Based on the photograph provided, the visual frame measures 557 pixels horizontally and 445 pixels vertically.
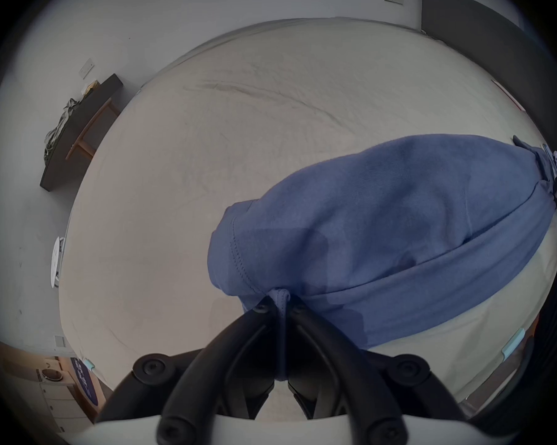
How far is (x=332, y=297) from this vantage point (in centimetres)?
10.7

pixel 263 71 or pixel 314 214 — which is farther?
pixel 263 71

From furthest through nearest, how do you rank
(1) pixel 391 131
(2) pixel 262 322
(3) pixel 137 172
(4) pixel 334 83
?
(3) pixel 137 172 → (4) pixel 334 83 → (1) pixel 391 131 → (2) pixel 262 322

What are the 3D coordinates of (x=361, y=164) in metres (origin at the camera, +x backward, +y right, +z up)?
(-0.104, 0.055, 0.039)

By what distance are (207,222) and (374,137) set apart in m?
0.172

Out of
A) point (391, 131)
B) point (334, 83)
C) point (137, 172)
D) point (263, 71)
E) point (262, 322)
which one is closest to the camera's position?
point (262, 322)

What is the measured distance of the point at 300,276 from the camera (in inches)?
4.28

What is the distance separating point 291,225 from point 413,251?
0.307 ft

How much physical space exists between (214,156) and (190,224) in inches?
3.03

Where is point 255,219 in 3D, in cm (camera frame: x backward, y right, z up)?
(-11.1, -1.5, 0.2)

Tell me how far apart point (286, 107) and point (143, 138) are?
28.2cm

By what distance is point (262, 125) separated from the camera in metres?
0.172

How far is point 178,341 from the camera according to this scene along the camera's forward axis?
0.111 m

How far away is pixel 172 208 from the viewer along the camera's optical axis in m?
0.159

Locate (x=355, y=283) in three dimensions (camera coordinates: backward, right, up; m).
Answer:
(-0.106, 0.051, -0.041)

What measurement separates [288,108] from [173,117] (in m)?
0.219

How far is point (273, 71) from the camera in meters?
0.230

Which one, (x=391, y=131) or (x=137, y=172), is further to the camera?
(x=137, y=172)

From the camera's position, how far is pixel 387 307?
0.100m

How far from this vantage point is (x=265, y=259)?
104 millimetres

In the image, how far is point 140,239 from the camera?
157 mm

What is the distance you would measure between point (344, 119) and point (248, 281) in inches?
6.90
